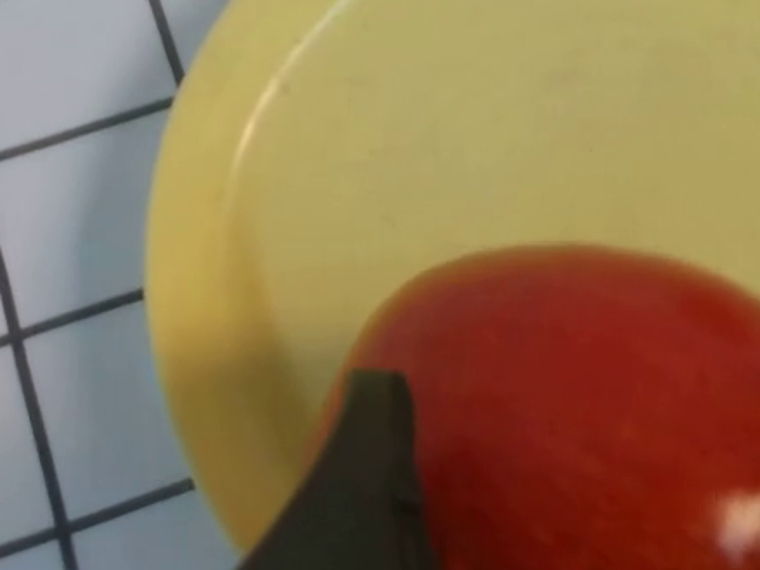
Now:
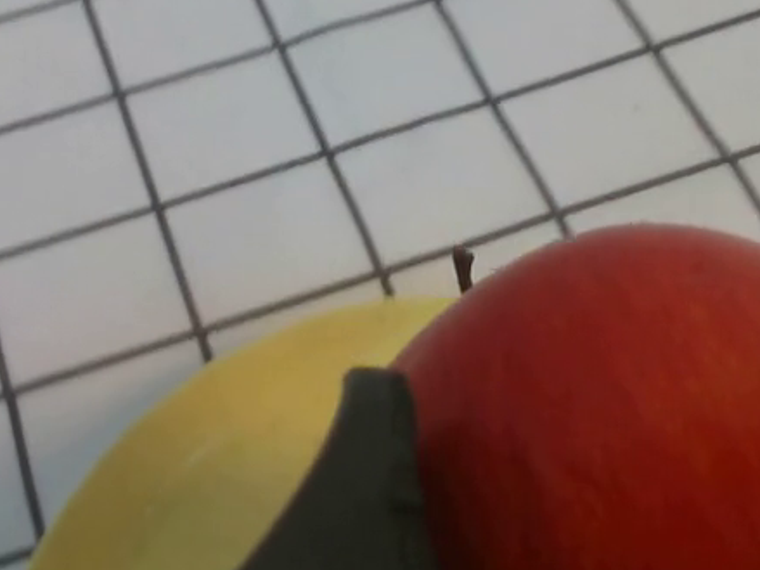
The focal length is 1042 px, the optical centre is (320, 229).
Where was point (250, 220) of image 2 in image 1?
out of view
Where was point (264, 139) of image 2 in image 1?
out of view
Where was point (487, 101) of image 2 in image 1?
out of view
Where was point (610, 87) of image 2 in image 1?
out of view
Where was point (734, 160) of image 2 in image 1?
out of view
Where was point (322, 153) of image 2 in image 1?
out of view
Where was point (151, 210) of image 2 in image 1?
out of view
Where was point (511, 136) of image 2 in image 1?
out of view
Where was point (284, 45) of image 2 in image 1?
out of view
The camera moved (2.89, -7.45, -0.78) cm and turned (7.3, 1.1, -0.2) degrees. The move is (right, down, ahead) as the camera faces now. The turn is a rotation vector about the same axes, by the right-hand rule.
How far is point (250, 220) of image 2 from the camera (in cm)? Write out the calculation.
Same point in image 1: out of view, so can't triangulate
Depth ≈ 27.5 cm
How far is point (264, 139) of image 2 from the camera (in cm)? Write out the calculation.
Same point in image 1: out of view, so can't triangulate
Depth ≈ 28.8 cm
